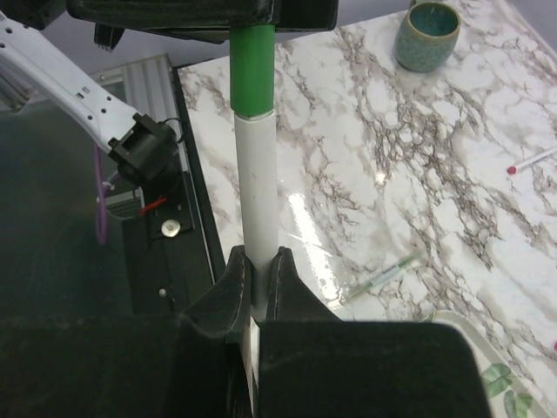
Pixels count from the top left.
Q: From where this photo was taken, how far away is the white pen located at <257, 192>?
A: 11.0cm.
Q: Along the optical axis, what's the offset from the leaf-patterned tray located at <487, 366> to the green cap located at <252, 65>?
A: -36.4cm.
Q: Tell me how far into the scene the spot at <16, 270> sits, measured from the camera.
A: 53.3cm.
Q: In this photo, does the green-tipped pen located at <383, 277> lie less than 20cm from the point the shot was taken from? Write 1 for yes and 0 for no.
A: 0
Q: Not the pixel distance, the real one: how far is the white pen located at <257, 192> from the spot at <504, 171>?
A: 60.0cm.
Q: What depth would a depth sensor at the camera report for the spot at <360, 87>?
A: 64.6cm.
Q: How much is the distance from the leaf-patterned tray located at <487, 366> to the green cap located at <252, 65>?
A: 52.5cm.
